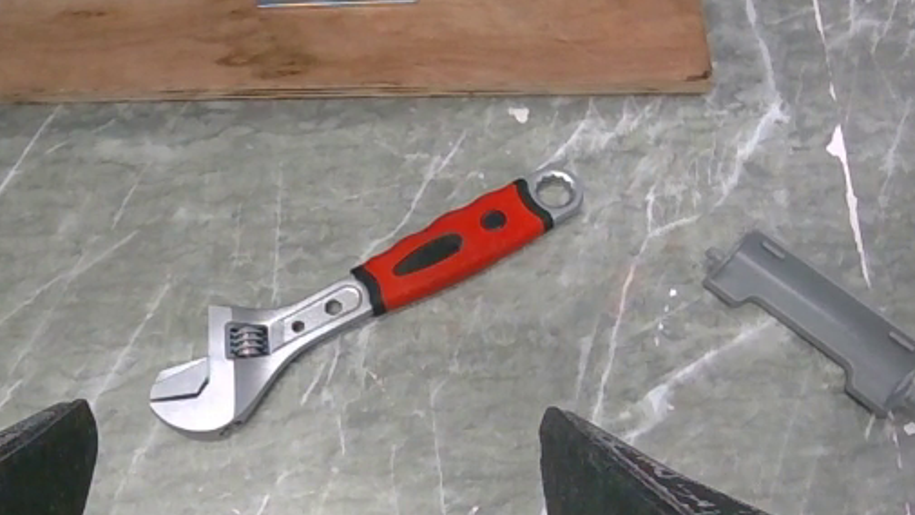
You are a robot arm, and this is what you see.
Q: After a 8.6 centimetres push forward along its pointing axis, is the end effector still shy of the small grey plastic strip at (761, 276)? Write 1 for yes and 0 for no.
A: 1
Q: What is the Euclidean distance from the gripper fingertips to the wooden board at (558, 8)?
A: Roughly 40.8 centimetres.
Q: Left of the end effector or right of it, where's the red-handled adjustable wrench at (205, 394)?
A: Left.
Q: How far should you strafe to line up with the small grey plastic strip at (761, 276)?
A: Right 21.8 centimetres.
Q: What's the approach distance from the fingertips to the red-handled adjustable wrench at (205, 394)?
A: Roughly 14.3 centimetres.
